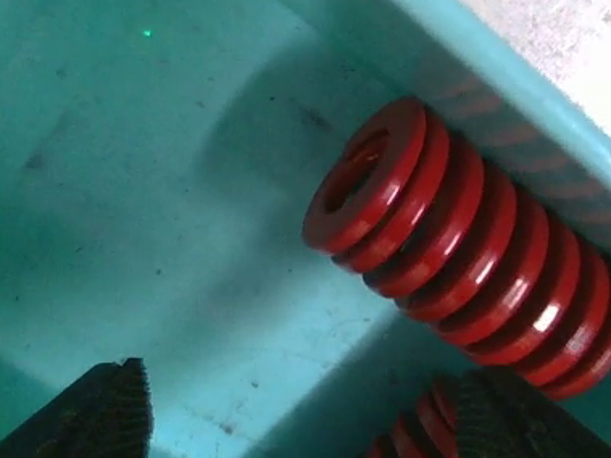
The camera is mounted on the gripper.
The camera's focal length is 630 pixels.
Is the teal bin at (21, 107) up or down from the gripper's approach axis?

up

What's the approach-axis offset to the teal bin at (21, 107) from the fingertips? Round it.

3 centimeters

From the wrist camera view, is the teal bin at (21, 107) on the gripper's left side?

yes

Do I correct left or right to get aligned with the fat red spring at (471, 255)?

right

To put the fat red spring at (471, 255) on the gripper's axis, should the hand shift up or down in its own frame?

up

